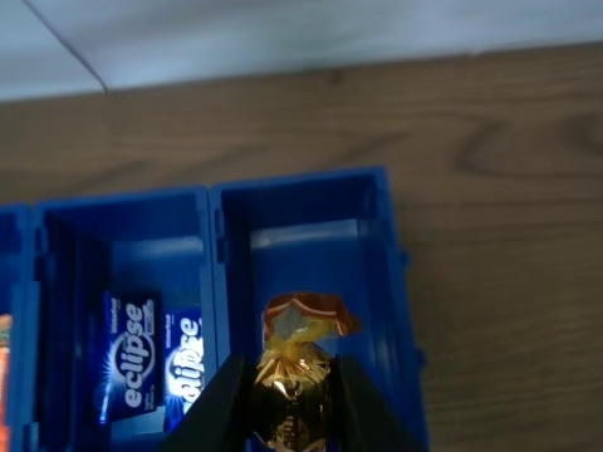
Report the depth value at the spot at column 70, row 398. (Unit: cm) Looks like 22.9 cm.
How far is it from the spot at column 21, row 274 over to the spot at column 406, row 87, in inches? ~11.7 in
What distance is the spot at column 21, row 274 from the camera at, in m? 0.216 m.
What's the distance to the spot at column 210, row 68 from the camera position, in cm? 32.5 cm or so.
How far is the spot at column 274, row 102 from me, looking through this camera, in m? Looks like 0.333 m.
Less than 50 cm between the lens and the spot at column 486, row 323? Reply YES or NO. YES
